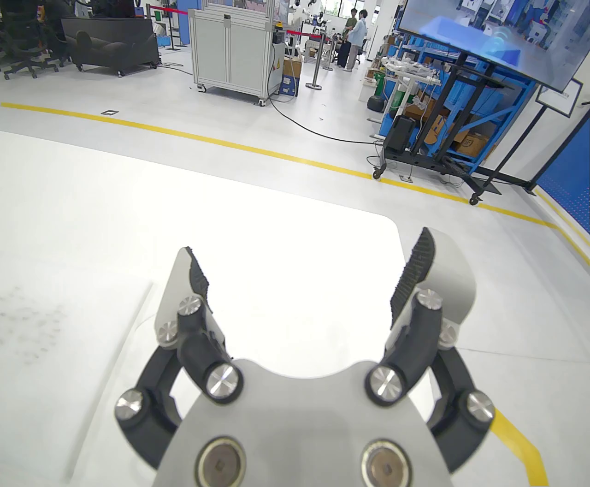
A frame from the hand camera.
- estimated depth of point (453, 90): 2.0 m
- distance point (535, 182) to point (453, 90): 1.5 m
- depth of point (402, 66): 2.3 m
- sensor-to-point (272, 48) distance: 2.6 m
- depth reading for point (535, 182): 2.3 m
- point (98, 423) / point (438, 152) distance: 2.7 m
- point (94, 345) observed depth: 0.2 m
